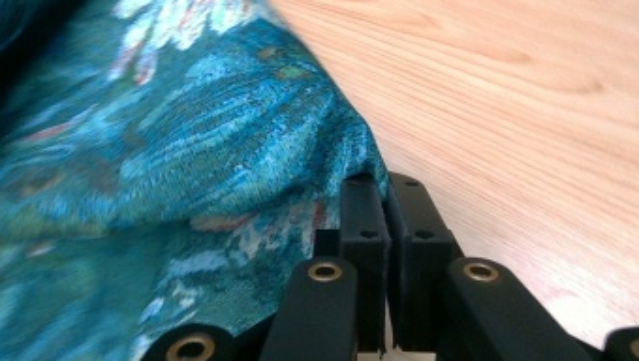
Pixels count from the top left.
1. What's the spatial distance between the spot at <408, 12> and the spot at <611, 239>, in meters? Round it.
It's about 0.14 m.
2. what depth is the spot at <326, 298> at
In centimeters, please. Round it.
I'd say 7 cm.
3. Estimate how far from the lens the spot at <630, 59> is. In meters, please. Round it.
About 0.18 m.
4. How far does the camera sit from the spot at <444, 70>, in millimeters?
It's roughly 185 mm from the lens.
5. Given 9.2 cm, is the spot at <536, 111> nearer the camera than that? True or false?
False.
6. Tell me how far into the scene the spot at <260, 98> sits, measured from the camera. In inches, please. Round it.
6 in.
